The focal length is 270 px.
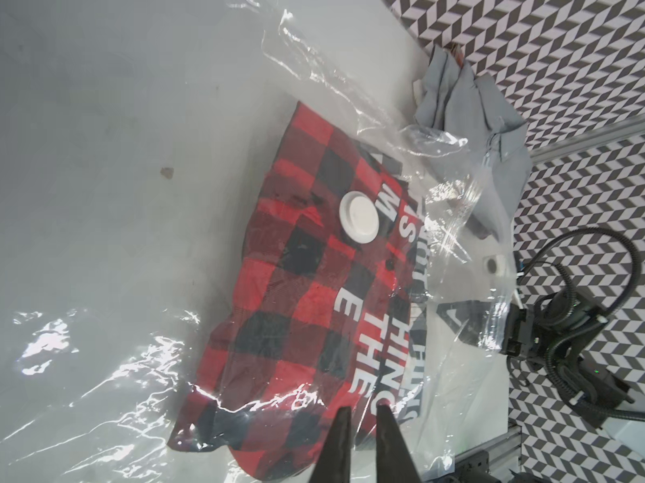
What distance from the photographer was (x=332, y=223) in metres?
0.245

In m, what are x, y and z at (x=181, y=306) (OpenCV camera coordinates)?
(-0.128, 0.056, 0.252)

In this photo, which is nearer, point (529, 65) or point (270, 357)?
point (270, 357)

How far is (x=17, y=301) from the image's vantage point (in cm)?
19.3

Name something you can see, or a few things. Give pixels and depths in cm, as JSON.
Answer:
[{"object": "shirt", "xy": [296, 293], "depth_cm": 23.2}]

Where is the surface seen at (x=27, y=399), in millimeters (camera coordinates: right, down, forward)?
(-203, 102, 194)

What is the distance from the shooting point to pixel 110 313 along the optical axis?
22.2 cm

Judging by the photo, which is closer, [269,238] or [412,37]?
[269,238]

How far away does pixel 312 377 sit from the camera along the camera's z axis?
23.6 cm

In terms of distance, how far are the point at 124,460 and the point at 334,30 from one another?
1.654ft

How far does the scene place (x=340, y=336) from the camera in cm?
24.7

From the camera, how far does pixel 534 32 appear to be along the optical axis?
0.468 m

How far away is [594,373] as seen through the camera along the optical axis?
336mm

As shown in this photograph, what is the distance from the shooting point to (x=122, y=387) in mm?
225

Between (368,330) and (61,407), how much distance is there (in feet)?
0.807

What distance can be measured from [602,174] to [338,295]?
32.64 inches

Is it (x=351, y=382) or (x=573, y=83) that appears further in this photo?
(x=573, y=83)

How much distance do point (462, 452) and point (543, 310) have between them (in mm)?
368
